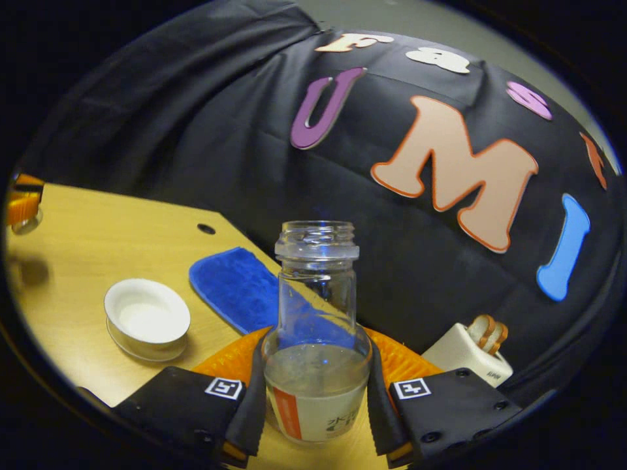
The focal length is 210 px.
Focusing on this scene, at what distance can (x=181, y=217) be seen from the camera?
511 mm

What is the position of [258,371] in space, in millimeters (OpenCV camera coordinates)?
(-26, 72, 75)

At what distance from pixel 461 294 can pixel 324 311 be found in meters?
0.376

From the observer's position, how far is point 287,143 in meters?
0.515

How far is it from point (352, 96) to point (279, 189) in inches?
14.08

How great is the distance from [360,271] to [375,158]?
0.280m

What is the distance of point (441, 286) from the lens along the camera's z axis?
13.33 inches

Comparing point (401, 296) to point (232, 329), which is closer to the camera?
point (232, 329)

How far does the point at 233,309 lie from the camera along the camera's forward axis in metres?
0.266

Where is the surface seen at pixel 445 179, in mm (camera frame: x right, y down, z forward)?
(253, -123, 329)

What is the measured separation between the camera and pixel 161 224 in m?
0.410

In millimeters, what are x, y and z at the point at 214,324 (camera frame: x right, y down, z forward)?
(-133, 133, 230)

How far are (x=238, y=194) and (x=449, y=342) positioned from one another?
65.0cm

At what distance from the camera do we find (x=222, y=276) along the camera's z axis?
0.323 metres

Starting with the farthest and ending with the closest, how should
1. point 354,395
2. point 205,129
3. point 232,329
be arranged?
point 205,129 > point 232,329 > point 354,395

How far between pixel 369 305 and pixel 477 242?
10.66 inches

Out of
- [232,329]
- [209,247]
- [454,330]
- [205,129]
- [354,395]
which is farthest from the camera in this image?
[205,129]

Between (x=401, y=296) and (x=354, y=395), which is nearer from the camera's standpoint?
(x=354, y=395)

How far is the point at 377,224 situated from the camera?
1.339 ft

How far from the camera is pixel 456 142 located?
0.309 metres

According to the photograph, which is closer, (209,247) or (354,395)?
(354,395)

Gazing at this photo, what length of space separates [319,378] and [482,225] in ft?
1.312

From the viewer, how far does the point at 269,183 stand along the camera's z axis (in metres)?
0.545
